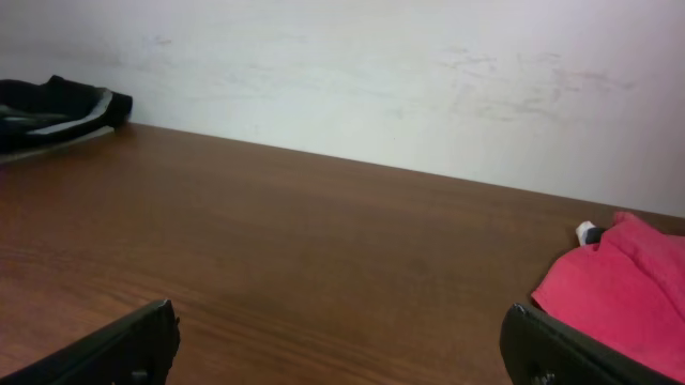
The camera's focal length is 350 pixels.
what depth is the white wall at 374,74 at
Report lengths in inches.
About 22.7in.
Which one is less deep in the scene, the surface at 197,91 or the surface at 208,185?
The surface at 208,185.
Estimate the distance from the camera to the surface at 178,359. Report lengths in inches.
About 10.7in.
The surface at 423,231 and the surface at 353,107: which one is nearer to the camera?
The surface at 423,231.
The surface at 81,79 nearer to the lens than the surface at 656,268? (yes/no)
No.
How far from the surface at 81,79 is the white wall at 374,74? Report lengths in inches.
About 25.3in.
